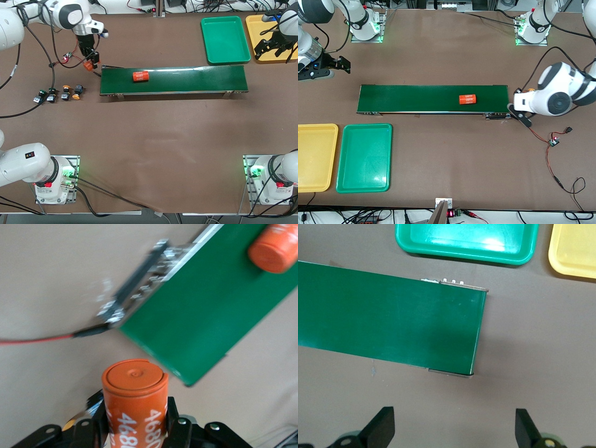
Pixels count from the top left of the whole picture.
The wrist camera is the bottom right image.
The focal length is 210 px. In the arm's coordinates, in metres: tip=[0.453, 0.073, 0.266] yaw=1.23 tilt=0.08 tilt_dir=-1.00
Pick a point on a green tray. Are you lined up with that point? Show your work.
Green tray: pixel (468, 233)
Spot straight below the gripper: (468, 351)
Gap right in the picture ~ -0.002 m
Gap up in the picture ~ 0.213 m
Picture right, in the arm's axes = (cos(yaw), sin(yaw)) = (cos(1.23), sin(1.23)) = (0.334, 0.942)
Picture up, in the arm's axes = (-sin(yaw), cos(yaw)) = (-0.942, 0.334)
Move = gap right * picture right + gap up * picture up = -0.002 * (0.334, 0.942) + 0.213 * (-0.942, 0.334) = (-0.201, 0.069) m
Goal = tip + move = (0.453, 0.073) + (-0.201, 0.069) = (0.252, 0.142) m
Distance to move = sqrt((-0.201)**2 + 0.069**2) = 0.213 m
Lined up (within 0.02 m)? 0.213 >= 0.02, so no
